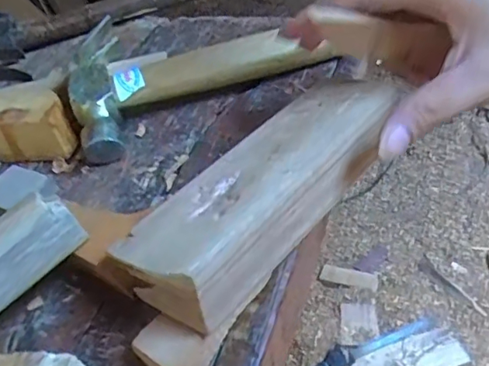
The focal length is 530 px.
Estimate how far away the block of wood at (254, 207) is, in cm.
27.4
